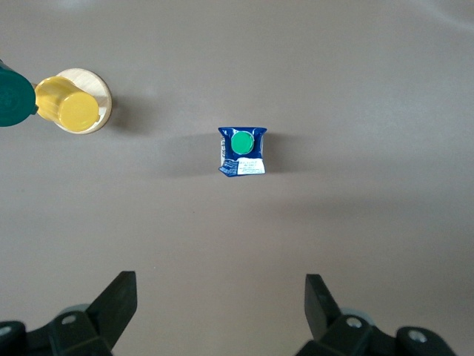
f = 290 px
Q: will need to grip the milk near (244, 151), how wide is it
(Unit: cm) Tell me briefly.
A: From the image, the width of the milk near (244, 151) is estimated at 6.0 cm.
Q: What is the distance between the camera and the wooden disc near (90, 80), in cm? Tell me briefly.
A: From the lens, the wooden disc near (90, 80) is about 57.8 cm away.
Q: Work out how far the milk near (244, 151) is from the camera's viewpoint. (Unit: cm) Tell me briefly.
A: In this image, the depth of the milk near (244, 151) is roughly 39.8 cm.
